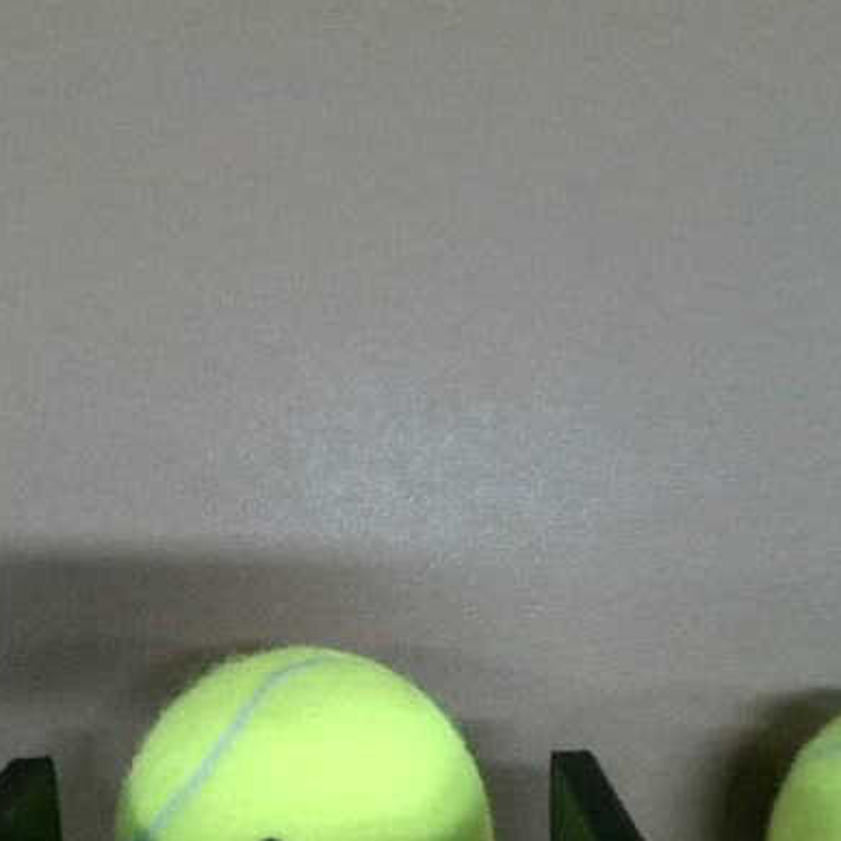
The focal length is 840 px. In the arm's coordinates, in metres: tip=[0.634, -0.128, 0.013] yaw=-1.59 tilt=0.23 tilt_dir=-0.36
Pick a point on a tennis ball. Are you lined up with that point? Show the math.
Tennis ball: pixel (304, 820)
Going straight down, the gripper lands at: (307, 789)
Error right in the picture ≈ -0.001 m
Error up in the picture ≈ 0.005 m (measured in the arm's xy plane; from this camera angle, the point appears below the landing spot)
Picture right, in the arm's axes = (cos(yaw), sin(yaw)) = (cos(-1.59), sin(-1.59)) = (-0.019, -1.000)
Picture up, in the arm's axes = (-sin(yaw), cos(yaw)) = (1.000, -0.019)
Move = error right × picture right + error up × picture up = -0.001 × (-0.019, -1.000) + 0.005 × (1.000, -0.019) = (0.005, 0.001) m
New position = tip + move = (0.634, -0.128) + (0.005, 0.001) = (0.639, -0.127) m
Distance to move = √(0.005² + 0.001²) = 0.005 m
Lined up (within 0.02 m)? 0.005 < 0.02, so yes
